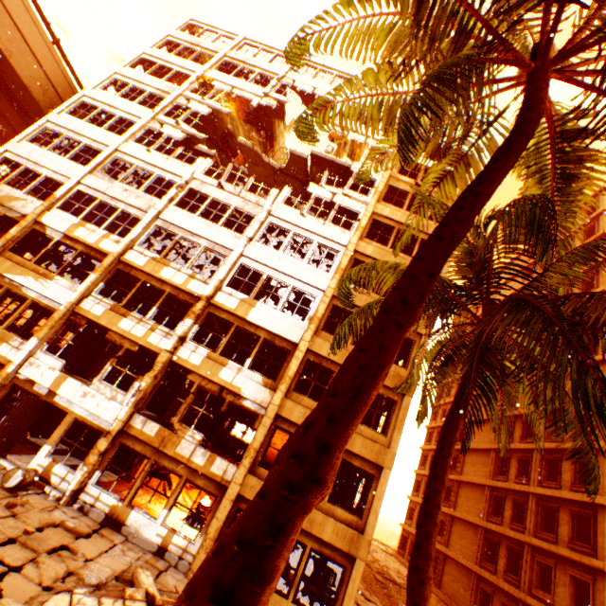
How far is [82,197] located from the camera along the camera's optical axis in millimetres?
18641

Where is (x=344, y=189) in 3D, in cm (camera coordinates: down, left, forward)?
(-670, -244, 1794)

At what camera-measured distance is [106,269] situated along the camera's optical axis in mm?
14148

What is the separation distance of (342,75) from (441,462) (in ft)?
90.2

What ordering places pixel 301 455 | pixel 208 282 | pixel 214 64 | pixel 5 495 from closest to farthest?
1. pixel 301 455
2. pixel 5 495
3. pixel 208 282
4. pixel 214 64

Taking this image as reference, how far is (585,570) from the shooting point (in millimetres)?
16359

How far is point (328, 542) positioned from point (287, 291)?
32.7 feet

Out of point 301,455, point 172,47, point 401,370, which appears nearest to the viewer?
point 301,455

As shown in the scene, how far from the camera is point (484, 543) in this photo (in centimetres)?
2362

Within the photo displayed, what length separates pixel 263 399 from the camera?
12.3 meters

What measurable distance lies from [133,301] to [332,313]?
506 inches

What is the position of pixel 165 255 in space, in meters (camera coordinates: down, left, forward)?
(-2.37, 6.84, 15.05)

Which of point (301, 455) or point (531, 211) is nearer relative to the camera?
point (301, 455)

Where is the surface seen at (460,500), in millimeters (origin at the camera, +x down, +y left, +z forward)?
(18682, -14918, 28672)

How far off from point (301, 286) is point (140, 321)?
7.47m

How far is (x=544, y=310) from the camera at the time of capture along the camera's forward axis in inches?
107

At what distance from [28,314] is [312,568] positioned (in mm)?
66502

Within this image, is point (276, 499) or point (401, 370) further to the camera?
point (401, 370)

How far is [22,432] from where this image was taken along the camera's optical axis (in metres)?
11.3

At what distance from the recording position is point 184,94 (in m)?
20.6

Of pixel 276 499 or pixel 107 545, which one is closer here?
pixel 276 499

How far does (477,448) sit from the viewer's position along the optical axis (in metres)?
29.0

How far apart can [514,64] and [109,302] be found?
15.4 meters
